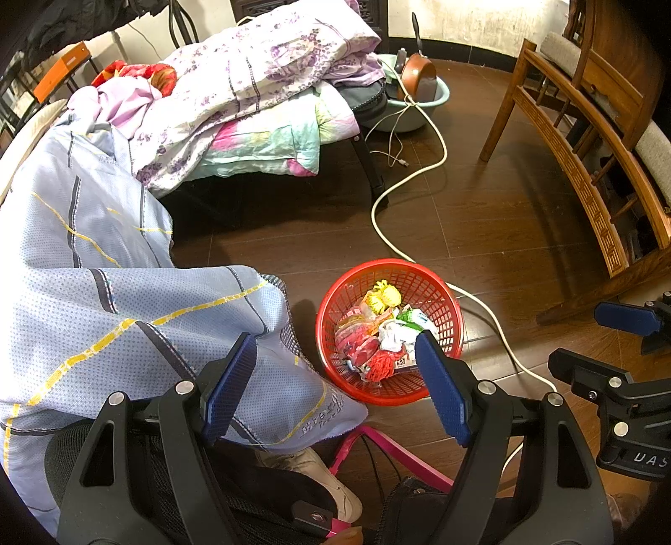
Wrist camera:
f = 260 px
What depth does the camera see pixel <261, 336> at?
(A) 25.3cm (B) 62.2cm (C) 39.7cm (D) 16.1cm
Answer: A
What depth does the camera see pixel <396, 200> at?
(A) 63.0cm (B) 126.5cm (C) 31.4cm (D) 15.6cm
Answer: A
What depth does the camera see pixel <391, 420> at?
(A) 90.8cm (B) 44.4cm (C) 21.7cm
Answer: B
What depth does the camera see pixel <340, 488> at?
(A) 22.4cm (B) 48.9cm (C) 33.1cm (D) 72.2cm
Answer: C
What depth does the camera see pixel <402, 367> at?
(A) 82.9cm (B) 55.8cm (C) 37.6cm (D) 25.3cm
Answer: C
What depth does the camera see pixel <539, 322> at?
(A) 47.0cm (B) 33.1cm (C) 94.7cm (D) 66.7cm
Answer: A
